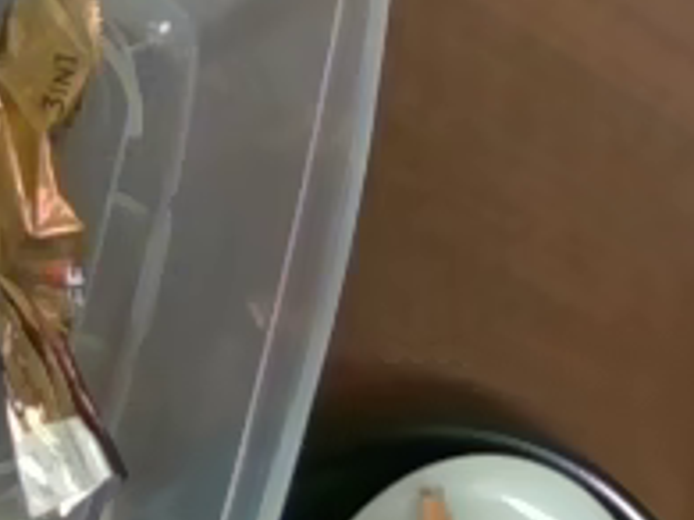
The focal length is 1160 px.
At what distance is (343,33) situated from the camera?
31.1 cm

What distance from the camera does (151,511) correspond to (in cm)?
30.4

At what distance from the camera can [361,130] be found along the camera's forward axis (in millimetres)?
303

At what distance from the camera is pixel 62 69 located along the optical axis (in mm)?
325

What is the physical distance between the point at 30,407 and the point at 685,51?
37.7 cm

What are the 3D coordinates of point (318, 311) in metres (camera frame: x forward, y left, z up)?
(0.288, 0.008, -0.013)

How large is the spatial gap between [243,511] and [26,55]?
14.6cm

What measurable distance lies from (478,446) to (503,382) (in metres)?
0.04

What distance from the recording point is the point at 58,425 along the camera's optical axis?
313mm

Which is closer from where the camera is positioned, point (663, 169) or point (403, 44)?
point (403, 44)

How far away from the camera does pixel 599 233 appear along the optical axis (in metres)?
0.51

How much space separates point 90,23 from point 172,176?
62mm

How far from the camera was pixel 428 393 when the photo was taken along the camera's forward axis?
1.448ft

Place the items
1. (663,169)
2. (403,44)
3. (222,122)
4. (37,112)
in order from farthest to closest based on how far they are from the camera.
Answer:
(663,169), (403,44), (222,122), (37,112)

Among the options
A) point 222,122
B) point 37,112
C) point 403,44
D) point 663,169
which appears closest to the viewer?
point 37,112

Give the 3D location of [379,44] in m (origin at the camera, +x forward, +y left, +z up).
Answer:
(0.310, -0.008, 0.057)

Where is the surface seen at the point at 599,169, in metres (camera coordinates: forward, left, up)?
(0.517, -0.109, 0.039)

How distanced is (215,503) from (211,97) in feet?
0.48

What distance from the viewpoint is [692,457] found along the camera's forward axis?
0.52 m

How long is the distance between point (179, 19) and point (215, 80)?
27 millimetres

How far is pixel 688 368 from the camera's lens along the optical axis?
0.53 metres

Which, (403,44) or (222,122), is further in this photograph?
(403,44)

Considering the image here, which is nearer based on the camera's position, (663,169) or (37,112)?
(37,112)
